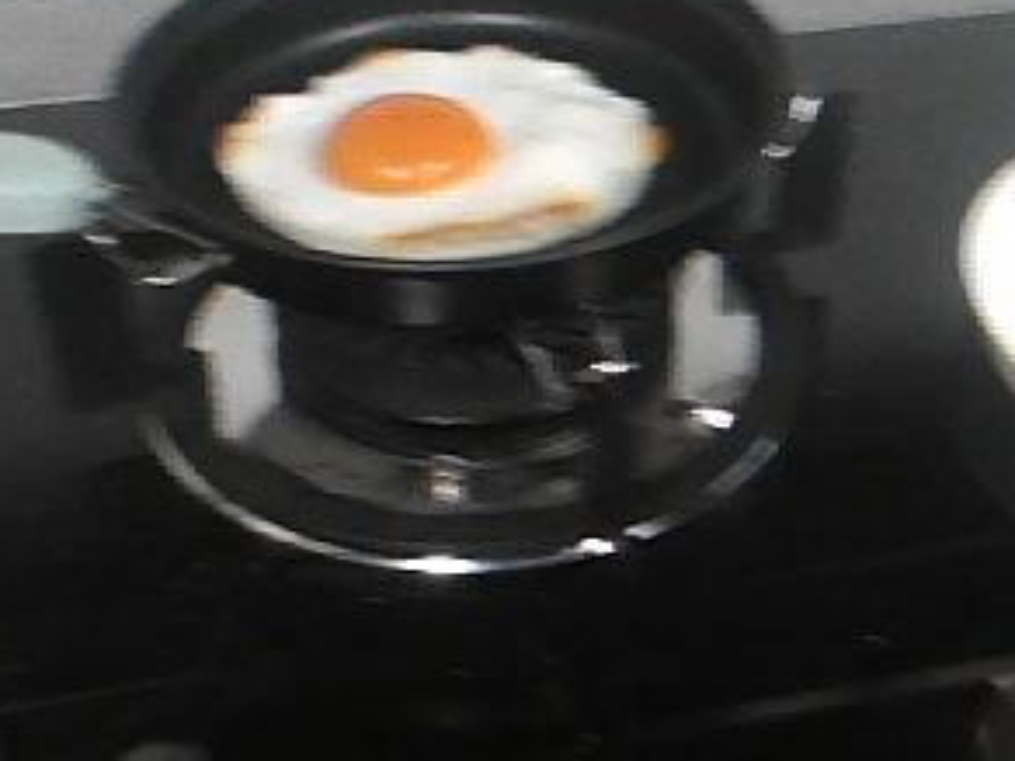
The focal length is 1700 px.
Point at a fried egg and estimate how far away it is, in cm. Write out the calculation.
Position in the image: (471, 151)
Edge pixels: (217, 162), (661, 145)
Size in pixels = √((661 − 217)² + (162 − 145)²) = 444 px
True size ≈ 10.9 cm
Distance from the camera = focal length × true size ÷ size in pixels = 1700 × 10.9 ÷ 444 = 41.7 cm
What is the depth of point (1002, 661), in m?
0.386
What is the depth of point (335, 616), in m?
0.393
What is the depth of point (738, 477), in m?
0.430
